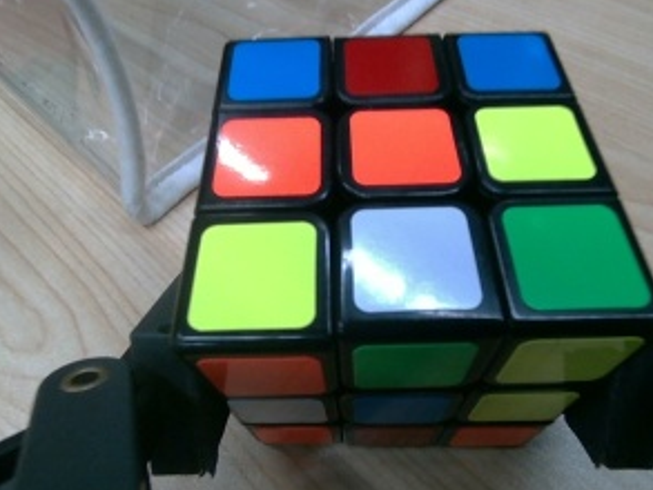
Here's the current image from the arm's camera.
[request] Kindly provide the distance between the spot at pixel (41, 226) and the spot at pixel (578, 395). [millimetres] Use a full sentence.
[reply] The spot at pixel (578, 395) lies at a distance from the spot at pixel (41, 226) of about 138 millimetres.
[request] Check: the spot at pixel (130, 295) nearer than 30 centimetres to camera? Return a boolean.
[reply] true
